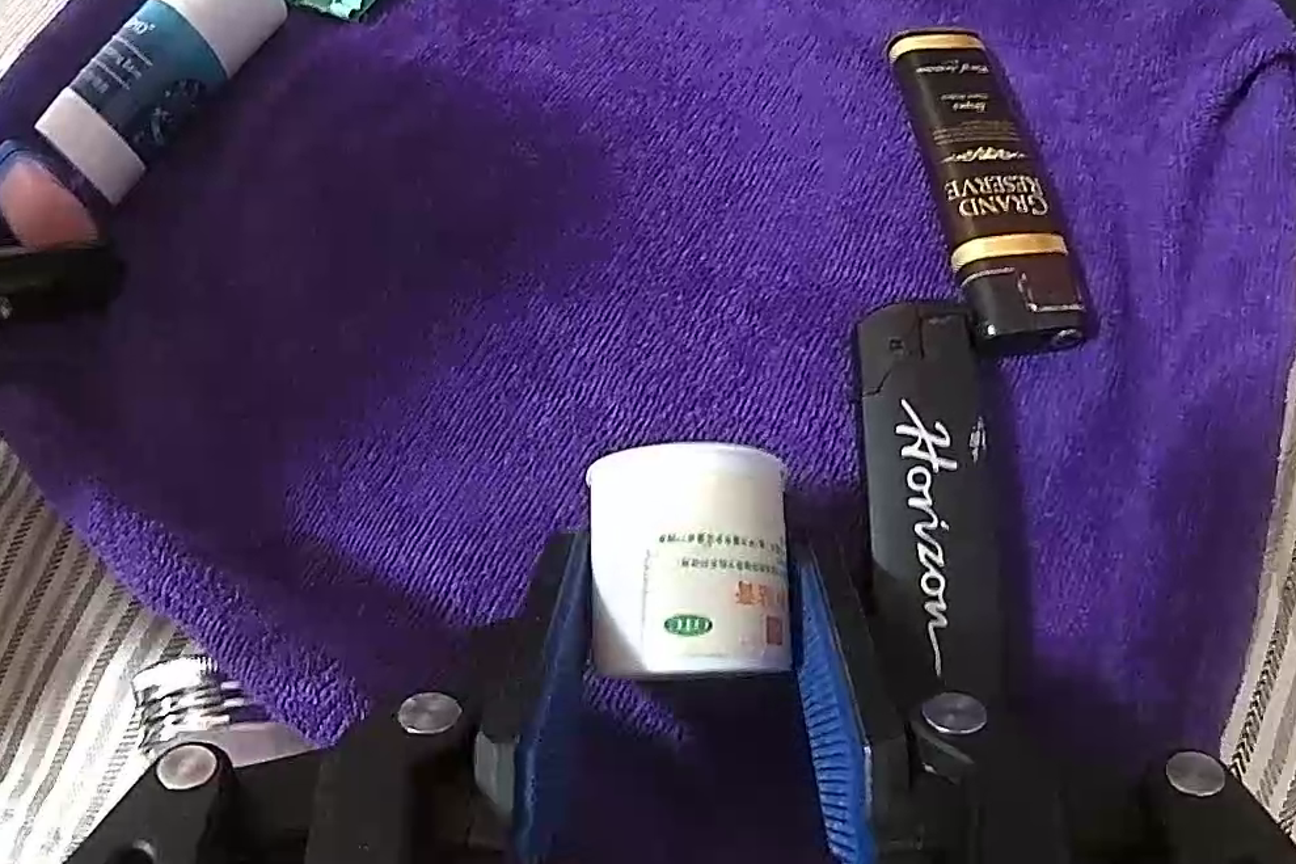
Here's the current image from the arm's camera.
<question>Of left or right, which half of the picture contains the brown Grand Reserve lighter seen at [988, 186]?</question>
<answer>right</answer>
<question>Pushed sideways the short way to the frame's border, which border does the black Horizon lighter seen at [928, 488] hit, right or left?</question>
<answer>right</answer>
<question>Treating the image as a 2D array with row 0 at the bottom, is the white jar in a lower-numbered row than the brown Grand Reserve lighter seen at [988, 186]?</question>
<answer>yes</answer>
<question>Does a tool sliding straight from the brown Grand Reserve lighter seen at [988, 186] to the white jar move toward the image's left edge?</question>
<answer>yes</answer>
